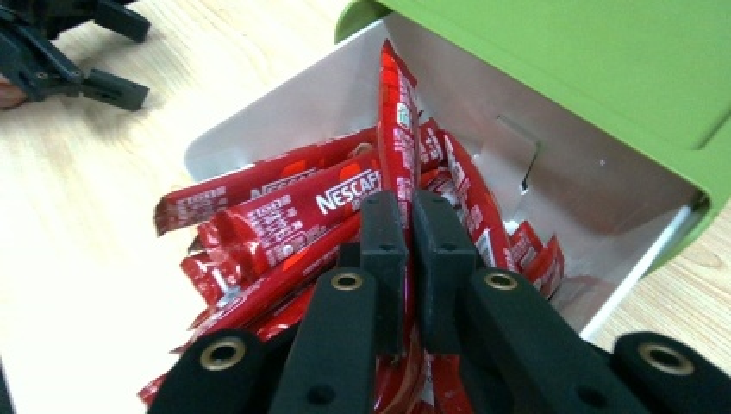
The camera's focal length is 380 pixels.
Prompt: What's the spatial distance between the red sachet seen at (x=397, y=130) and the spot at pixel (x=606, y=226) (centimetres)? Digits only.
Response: 11.3

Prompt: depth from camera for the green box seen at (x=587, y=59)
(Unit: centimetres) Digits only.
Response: 13.1

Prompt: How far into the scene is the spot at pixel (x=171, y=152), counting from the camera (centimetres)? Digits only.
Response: 28.8

